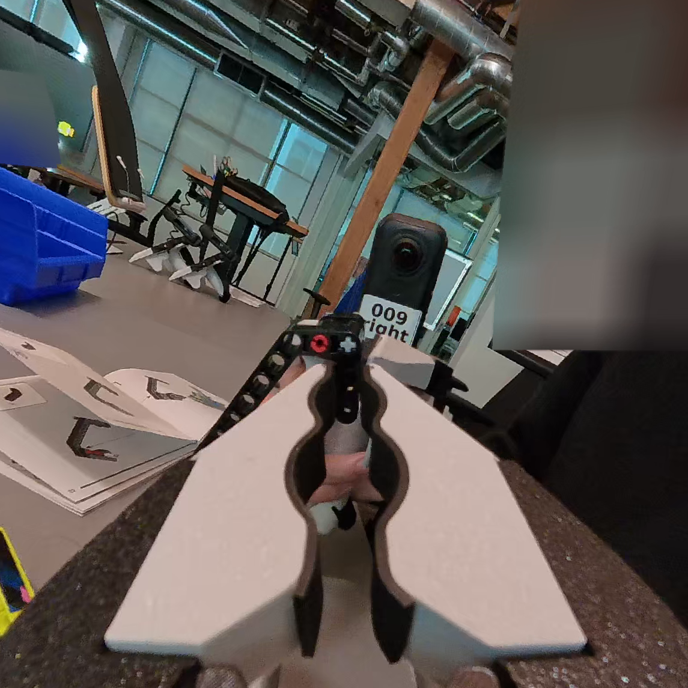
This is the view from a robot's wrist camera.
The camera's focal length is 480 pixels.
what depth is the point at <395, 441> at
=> 10.0 centimetres.
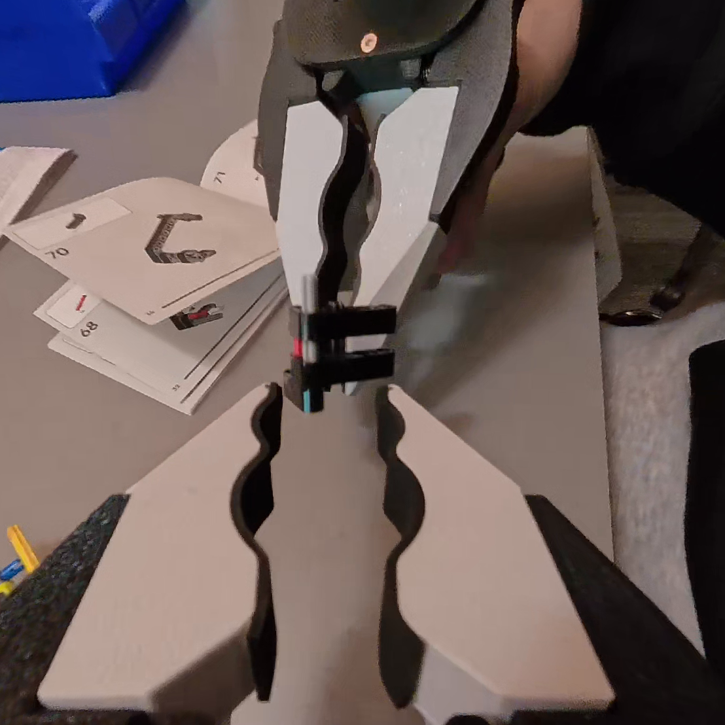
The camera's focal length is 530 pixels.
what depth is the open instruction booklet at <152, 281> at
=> 24.2 centimetres.
